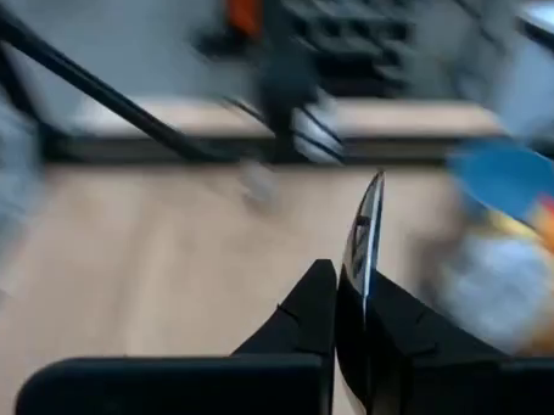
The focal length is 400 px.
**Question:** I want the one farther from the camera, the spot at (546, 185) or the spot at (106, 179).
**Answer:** the spot at (106, 179)

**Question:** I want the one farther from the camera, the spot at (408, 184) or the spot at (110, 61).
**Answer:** the spot at (110, 61)

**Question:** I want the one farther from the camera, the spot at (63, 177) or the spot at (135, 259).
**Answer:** the spot at (63, 177)

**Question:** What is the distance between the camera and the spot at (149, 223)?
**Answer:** 53.0 centimetres

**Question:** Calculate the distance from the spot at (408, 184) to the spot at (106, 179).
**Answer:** 44.8 centimetres

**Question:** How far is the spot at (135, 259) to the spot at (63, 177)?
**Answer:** 19.9 centimetres

